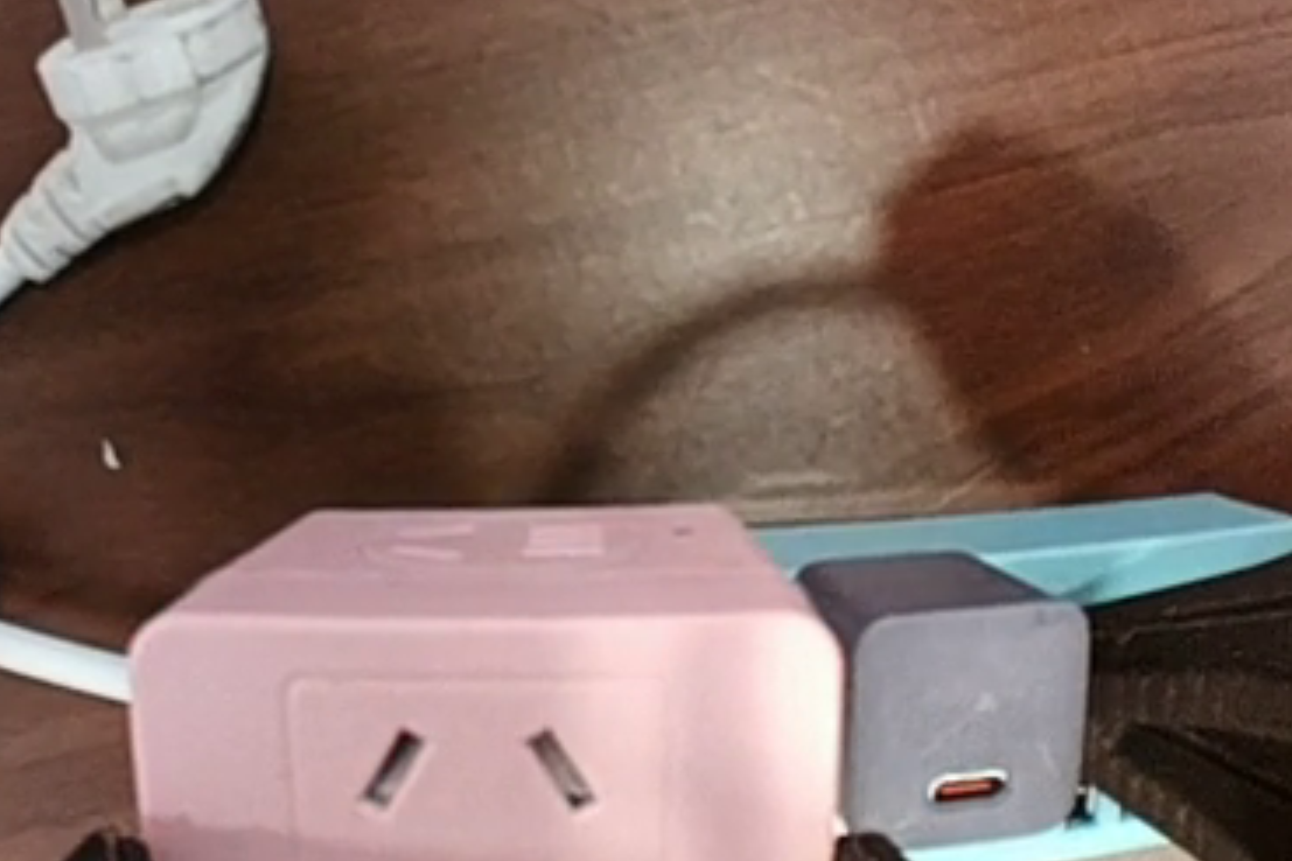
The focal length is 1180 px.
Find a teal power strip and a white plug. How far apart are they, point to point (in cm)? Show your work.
Teal power strip: at (1087, 554), depth ≈ 15.0 cm
White plug: at (152, 82), depth ≈ 16.5 cm
Offset in the image plane ≈ 15.0 cm
Depth offset = 16.5 - 15.0 = 1.5 cm
Straight-line distance = √(offset in the image plane² + depth offset²) = √(15.0² + 1.5²) = 15.1 cm
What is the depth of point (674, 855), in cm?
8.7
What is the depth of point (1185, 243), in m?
0.178
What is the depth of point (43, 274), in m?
0.183
